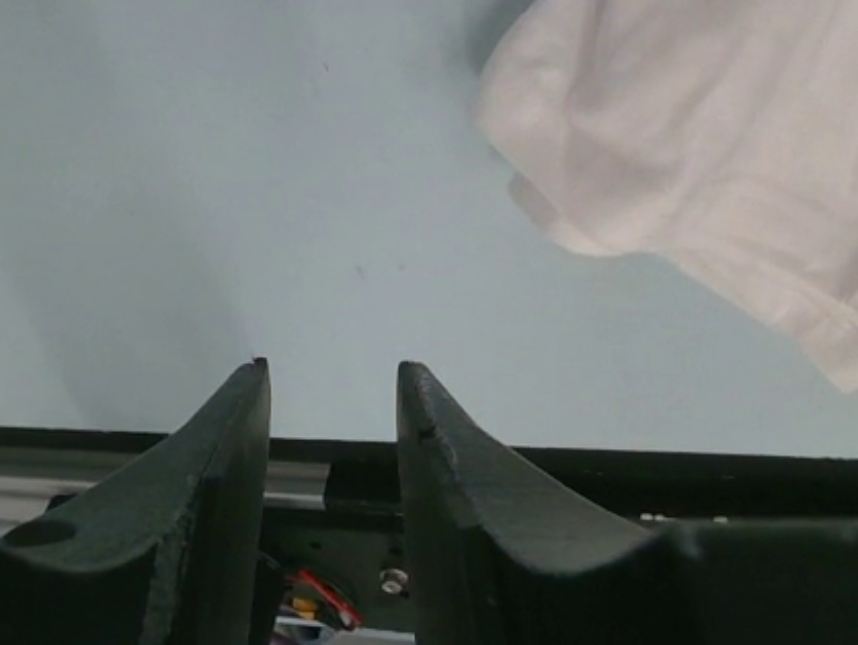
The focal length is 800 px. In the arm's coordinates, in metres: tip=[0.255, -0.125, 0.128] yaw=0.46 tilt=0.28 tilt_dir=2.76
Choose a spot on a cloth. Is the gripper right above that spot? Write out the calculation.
Cloth: pixel (746, 95)
Spot straight below the gripper: (408, 94)
Gap right in the picture ≈ 0.094 m
Gap up in the picture ≈ 0.009 m
Picture right, in the arm's axes = (cos(yaw), sin(yaw)) = (cos(0.46), sin(0.46)) = (0.896, 0.444)
Picture up, in the arm's axes = (-sin(yaw), cos(yaw)) = (-0.444, 0.896)
Move = gap right × picture right + gap up × picture up = 0.094 × (0.896, 0.444) + 0.009 × (-0.444, 0.896) = (0.080, 0.050) m
Goal = tip + move = (0.255, -0.125) + (0.080, 0.050) = (0.335, -0.075) m
Length of the move = √(0.080² + 0.050²) = 0.094 m
Lined up (within 0.02 m)? 0.094 ≥ 0.02, so no
